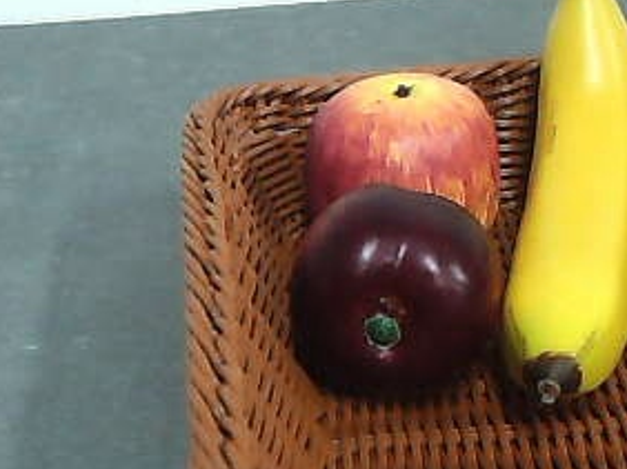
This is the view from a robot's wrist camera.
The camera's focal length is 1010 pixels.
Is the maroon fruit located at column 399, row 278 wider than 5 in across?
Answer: no
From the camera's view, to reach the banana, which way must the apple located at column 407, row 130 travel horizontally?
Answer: right
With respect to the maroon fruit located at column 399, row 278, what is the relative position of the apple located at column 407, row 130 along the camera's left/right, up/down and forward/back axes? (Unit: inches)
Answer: right by 0.4 in, up by 2.0 in and forward by 1.7 in
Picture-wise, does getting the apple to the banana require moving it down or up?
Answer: down
